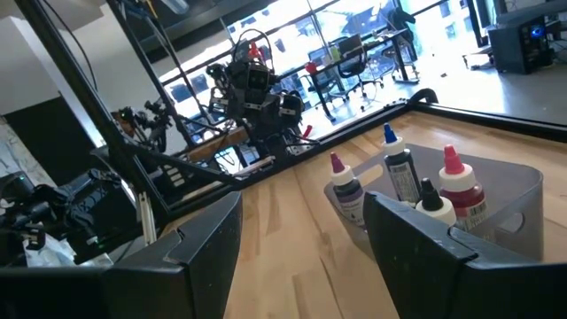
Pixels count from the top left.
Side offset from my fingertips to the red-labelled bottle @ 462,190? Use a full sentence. Relative to the jaws, the side-to-side position of the red-labelled bottle @ 462,190 is 15.0 cm right.
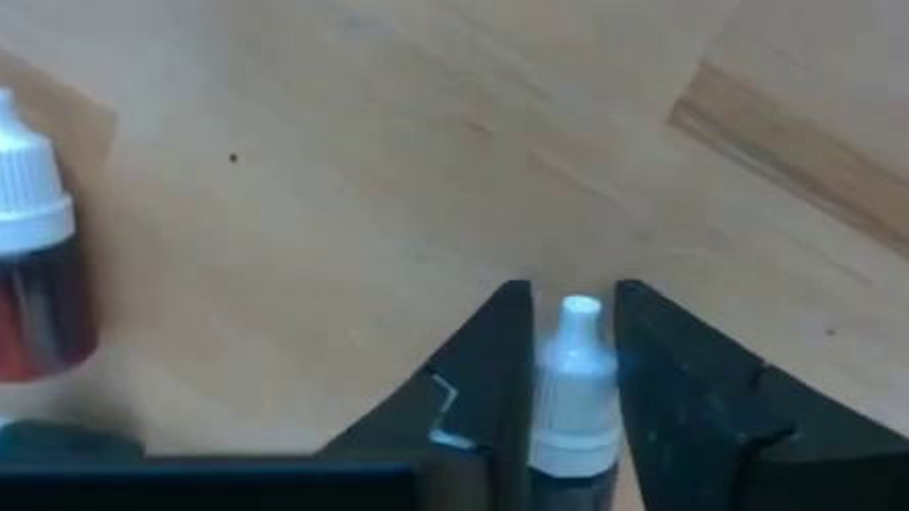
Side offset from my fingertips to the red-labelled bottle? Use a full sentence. Relative to the jaws, the side-to-side position of the red-labelled bottle is 9.1 cm left.
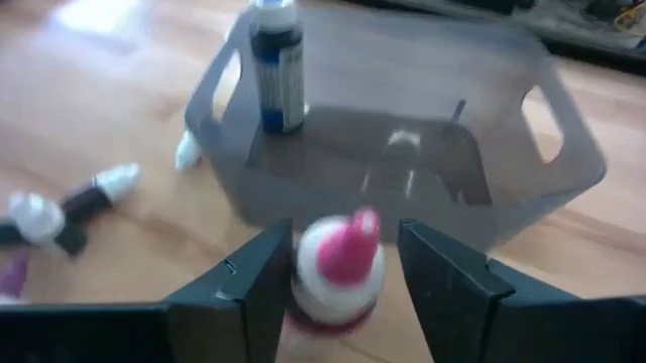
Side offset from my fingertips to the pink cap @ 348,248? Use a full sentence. Relative to the jaws, the side-to-side position of the pink cap @ 348,248 is 0.4 cm left.
